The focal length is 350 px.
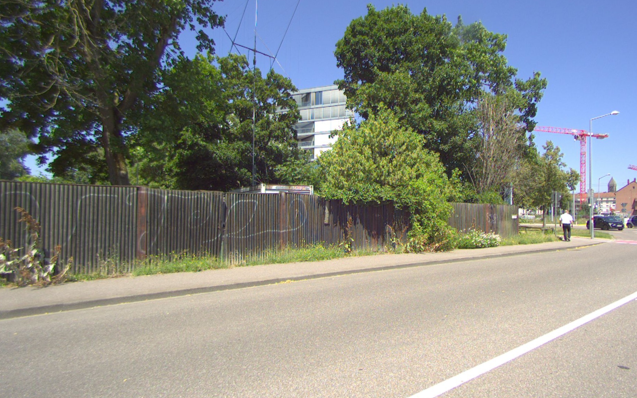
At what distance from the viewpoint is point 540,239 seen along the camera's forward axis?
19.5m

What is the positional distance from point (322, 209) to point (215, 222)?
12.1 feet

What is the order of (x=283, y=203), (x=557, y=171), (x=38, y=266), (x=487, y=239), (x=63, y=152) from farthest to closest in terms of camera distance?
1. (x=557, y=171)
2. (x=63, y=152)
3. (x=487, y=239)
4. (x=283, y=203)
5. (x=38, y=266)

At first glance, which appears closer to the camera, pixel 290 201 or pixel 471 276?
pixel 471 276

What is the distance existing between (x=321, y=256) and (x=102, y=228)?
592 centimetres

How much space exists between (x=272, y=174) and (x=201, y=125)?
8575 millimetres

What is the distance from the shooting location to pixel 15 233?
7.50 meters

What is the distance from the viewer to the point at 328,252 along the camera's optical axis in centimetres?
1147

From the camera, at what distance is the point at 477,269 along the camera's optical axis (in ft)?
31.4

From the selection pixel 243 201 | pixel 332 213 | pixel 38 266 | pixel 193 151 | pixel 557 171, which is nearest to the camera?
pixel 38 266

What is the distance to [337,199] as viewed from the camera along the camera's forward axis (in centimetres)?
1233

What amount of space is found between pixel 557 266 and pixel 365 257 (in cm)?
560

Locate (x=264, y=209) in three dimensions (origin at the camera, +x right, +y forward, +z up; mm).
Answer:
(-1635, 10721, -308)

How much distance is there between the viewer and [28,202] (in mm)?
7643

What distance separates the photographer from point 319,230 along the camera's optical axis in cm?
1199

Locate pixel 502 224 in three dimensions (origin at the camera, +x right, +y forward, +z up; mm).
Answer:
(10049, 19077, -1326)

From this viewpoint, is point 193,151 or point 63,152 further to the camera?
point 193,151

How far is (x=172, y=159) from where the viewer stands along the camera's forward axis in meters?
27.2

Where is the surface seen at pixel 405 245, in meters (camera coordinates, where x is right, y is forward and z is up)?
(3.31, 13.36, -1.72)

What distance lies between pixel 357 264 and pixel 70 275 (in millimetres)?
6745

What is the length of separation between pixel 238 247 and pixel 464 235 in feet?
35.5

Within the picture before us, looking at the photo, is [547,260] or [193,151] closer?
[547,260]

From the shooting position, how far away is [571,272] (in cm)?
911
